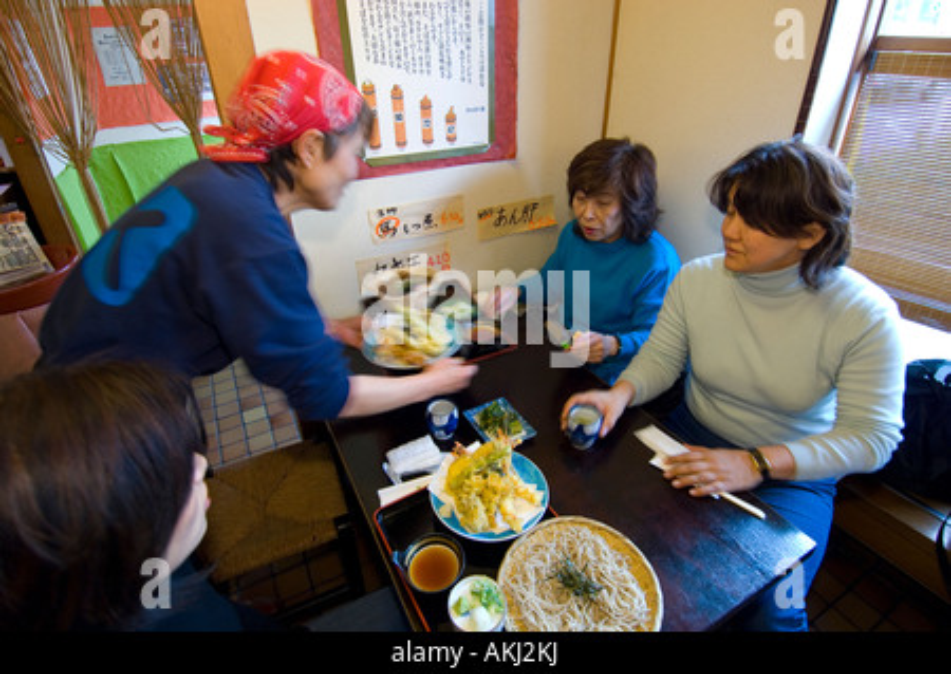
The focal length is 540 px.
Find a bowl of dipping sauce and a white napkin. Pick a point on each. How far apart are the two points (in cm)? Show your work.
Bowl of dipping sauce: pixel (432, 563), depth ~ 76.7 cm
White napkin: pixel (413, 459), depth ~ 90.9 cm
Difference across the image ~ 12.2 cm
Depth difference = 90.9 - 76.7 = 14.2 cm
Total distance = sqrt(difference across the image**2 + depth difference**2) = sqrt(12.2**2 + 14.2**2) = 18.7 cm
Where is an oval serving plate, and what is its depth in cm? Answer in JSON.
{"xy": [402, 362], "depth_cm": 114.2}
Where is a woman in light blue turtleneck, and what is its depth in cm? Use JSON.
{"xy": [774, 351], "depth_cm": 101.5}
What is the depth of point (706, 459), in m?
0.889
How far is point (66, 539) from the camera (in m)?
0.513
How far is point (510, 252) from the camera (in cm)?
160.6
